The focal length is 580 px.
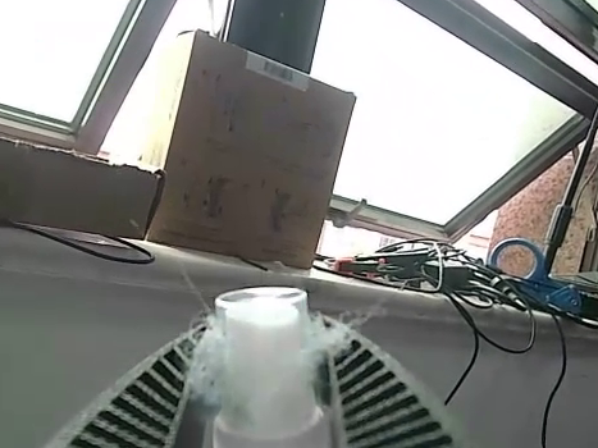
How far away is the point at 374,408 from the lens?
0.330 ft

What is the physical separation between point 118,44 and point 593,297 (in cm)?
78.7

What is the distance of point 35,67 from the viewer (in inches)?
30.20

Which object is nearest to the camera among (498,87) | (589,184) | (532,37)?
(532,37)

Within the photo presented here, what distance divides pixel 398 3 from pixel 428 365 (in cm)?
52.4

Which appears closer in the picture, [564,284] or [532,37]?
[564,284]

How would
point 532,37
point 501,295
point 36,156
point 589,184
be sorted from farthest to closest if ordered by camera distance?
point 589,184
point 532,37
point 501,295
point 36,156

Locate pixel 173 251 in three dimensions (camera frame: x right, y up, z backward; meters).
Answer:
(-0.101, -0.022, -0.457)

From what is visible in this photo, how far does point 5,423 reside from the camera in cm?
40.3

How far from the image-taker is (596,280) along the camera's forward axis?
109.6 cm

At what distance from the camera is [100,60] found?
815 millimetres

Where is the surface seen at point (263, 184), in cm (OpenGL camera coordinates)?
(-3.3, 3.6, -52.6)

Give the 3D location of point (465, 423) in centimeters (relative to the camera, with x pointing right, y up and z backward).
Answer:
(21.4, -25.7, -75.5)

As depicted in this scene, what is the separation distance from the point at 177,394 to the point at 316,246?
472 millimetres

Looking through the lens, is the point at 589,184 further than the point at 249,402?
Yes

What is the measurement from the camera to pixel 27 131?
77.4 cm

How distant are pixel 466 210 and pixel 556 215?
393 mm

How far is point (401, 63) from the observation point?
98.7 cm

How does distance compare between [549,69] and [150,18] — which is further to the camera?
[549,69]

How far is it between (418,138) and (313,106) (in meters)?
0.662

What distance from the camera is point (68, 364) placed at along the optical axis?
1.397ft

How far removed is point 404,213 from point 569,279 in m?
0.412

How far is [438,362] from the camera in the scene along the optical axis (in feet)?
2.296
